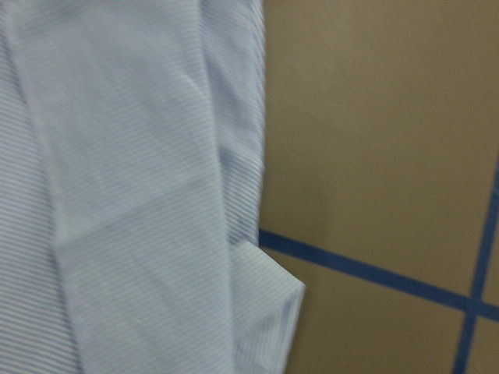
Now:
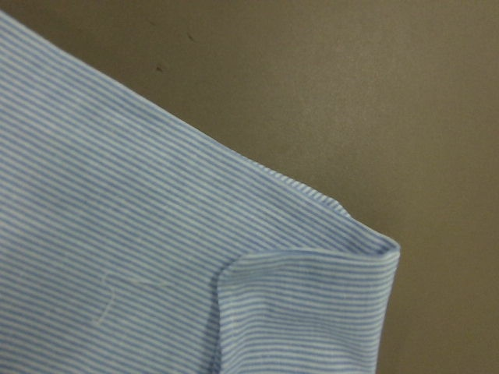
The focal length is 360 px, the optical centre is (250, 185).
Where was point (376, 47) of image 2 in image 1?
out of view
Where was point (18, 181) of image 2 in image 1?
out of view
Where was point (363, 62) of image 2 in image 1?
out of view
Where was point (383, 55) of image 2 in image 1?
out of view
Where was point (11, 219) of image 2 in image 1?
out of view
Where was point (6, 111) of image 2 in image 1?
out of view
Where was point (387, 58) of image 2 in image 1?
out of view
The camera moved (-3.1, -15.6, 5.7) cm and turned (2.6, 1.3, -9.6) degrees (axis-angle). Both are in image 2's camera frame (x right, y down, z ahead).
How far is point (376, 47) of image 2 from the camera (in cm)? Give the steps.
In image 1: out of view, so can't triangulate
Depth by eye ~ 18.6 cm
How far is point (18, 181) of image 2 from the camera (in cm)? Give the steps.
In image 1: out of view, so can't triangulate
Depth by eye ~ 12.9 cm
